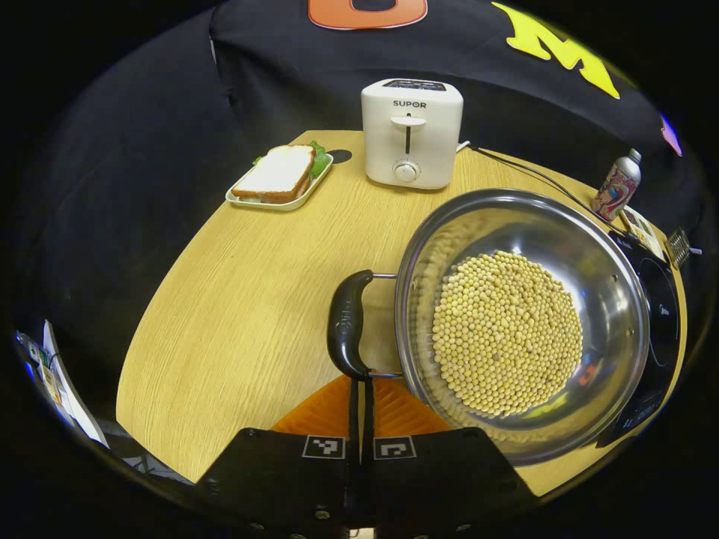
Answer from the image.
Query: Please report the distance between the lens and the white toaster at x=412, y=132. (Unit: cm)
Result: 23.5 centimetres
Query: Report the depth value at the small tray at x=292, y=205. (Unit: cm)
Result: 29.4 centimetres
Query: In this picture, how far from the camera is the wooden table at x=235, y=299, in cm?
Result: 23.5 centimetres
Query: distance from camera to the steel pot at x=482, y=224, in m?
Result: 0.223 metres
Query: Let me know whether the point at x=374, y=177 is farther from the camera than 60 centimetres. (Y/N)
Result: N
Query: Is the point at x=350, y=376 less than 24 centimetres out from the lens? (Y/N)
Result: Y
